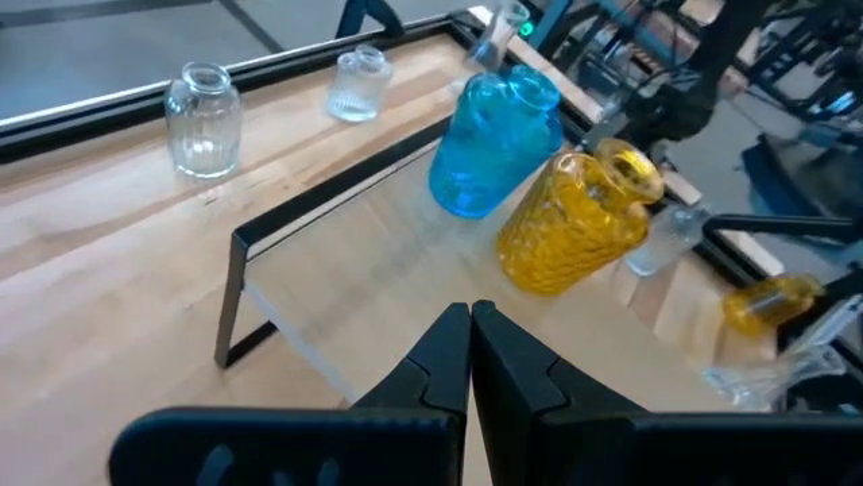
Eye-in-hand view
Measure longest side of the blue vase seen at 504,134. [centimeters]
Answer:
10.3 cm.
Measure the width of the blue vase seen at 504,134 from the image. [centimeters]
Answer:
6.2 cm.
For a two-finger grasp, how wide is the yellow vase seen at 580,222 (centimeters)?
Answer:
6.9 cm.
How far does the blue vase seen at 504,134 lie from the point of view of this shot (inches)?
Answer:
10.1 in.
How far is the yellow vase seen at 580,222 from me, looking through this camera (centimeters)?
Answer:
24.7 cm.
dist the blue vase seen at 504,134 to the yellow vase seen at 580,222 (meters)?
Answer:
0.067 m.
